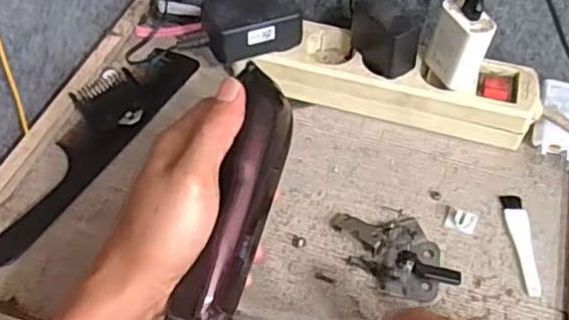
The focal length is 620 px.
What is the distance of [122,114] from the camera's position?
1.538ft

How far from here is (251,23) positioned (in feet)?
1.446

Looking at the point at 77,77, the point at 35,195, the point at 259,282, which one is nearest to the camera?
the point at 259,282

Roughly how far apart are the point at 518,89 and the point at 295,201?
183 millimetres

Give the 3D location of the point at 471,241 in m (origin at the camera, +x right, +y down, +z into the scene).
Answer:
(0.126, 0.055, 0.415)

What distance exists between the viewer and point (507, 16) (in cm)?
46.5

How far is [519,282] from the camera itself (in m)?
0.395

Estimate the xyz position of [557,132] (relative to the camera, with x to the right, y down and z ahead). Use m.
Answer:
(0.204, -0.020, 0.456)

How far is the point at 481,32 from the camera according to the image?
0.412m

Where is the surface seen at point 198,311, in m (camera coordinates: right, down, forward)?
(-0.047, 0.083, 0.340)

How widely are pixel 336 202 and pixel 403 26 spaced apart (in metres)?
0.131

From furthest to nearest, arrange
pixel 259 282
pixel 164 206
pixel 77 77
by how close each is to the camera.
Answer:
pixel 77 77, pixel 259 282, pixel 164 206

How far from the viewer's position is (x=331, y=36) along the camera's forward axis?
49.2 cm

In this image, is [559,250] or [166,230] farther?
[559,250]

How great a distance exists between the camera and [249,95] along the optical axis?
14.40 inches

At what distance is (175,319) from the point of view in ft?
1.125

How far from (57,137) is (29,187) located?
0.044 meters

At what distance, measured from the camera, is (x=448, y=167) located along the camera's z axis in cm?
45.5

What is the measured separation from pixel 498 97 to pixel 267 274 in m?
0.213

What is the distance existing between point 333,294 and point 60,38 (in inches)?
11.07

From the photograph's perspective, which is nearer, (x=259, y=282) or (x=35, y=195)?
(x=259, y=282)

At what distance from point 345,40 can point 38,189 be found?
254 millimetres

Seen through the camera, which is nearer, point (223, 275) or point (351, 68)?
point (223, 275)
